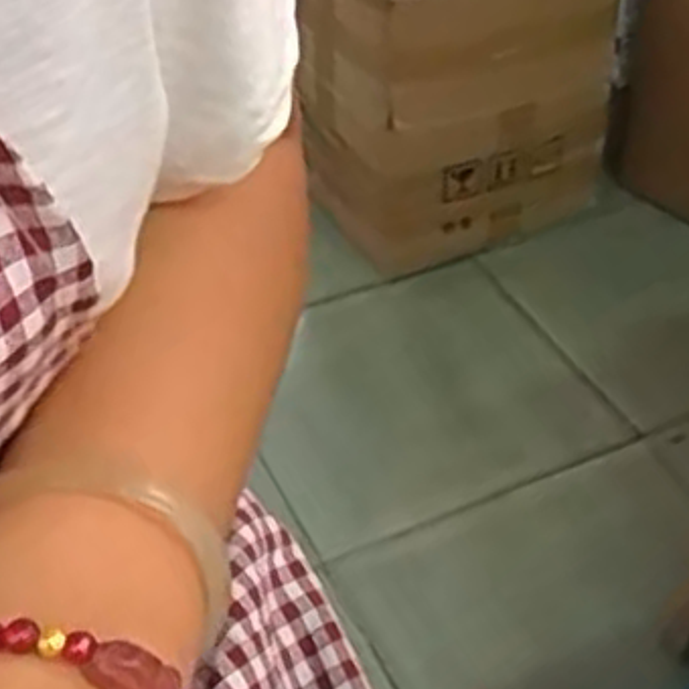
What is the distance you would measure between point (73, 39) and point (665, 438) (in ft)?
3.866

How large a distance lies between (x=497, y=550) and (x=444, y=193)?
19.79 inches

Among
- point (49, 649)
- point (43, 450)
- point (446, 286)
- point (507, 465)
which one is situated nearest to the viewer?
point (49, 649)

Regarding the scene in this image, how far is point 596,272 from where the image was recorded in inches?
63.05

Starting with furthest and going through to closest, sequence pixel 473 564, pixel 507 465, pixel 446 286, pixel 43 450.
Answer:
pixel 446 286, pixel 507 465, pixel 473 564, pixel 43 450

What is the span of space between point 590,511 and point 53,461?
1048mm

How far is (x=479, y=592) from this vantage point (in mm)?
1168

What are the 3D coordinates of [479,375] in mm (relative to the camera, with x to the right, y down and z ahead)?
(165, 38, 1447)

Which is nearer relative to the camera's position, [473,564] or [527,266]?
[473,564]

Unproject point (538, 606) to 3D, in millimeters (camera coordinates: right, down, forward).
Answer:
(187, 252, 1149)

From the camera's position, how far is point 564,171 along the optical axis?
1576 millimetres

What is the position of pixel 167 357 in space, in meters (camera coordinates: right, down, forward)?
(-0.043, 0.003, 0.299)

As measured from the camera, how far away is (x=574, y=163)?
1577 millimetres

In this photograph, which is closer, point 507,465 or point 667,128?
point 507,465

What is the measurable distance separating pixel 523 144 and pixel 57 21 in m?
1.343

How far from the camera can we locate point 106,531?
0.249 metres

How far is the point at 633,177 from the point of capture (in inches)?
66.59

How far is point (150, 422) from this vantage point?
0.917ft

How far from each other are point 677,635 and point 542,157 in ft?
2.300

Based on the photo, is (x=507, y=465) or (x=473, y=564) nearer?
(x=473, y=564)

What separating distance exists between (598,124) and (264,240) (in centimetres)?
129.3

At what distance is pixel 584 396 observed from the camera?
55.18 inches

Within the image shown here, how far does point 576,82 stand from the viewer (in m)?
1.535
